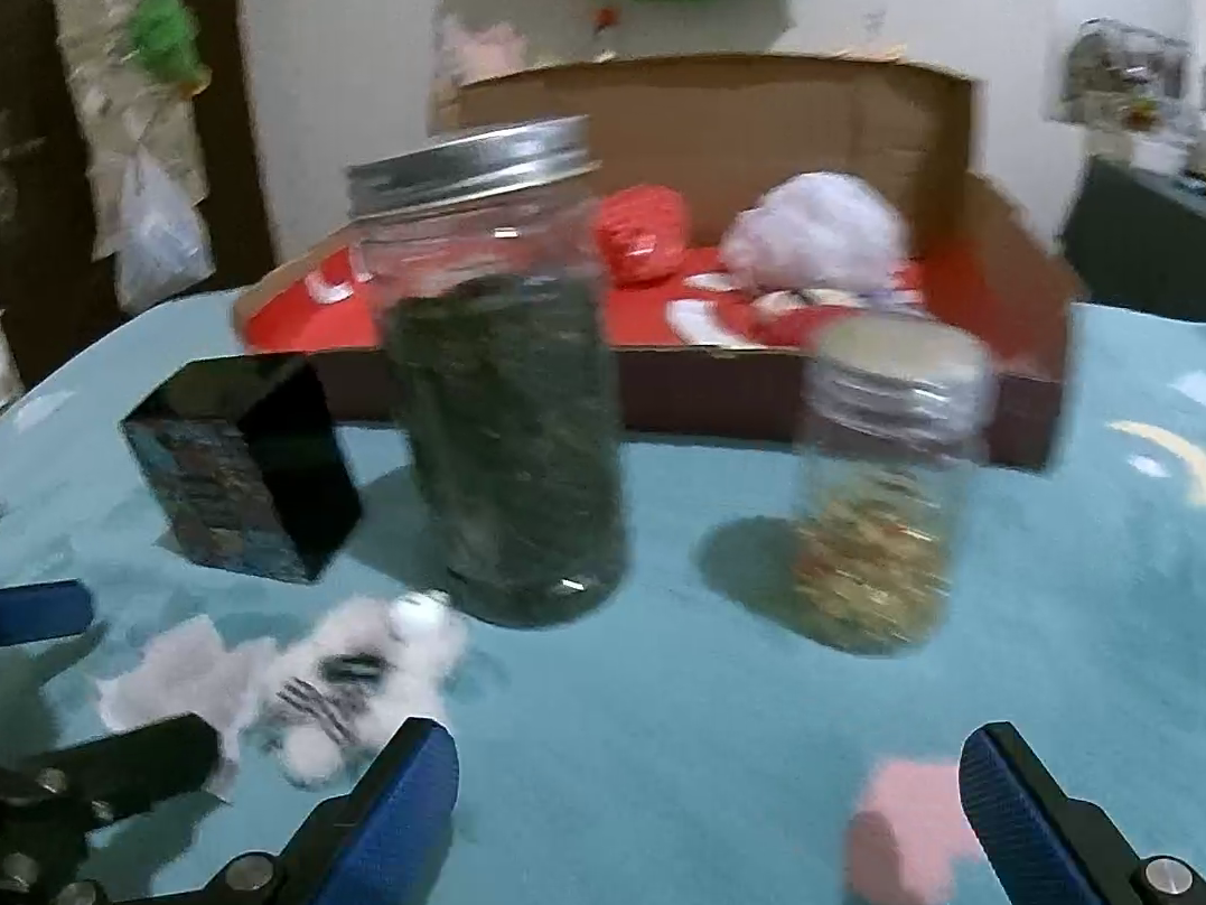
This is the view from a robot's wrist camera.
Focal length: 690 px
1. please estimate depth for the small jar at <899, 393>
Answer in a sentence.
Relative to the camera, the small jar at <899, 393> sits at a depth of 13.3 cm.
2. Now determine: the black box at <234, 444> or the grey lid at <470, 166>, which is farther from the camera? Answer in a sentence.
Comparing the grey lid at <470, 166> and the black box at <234, 444>, the more distant object is the black box.
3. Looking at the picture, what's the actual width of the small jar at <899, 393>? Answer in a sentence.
Width-wise, the small jar at <899, 393> comes in at 3.9 cm.
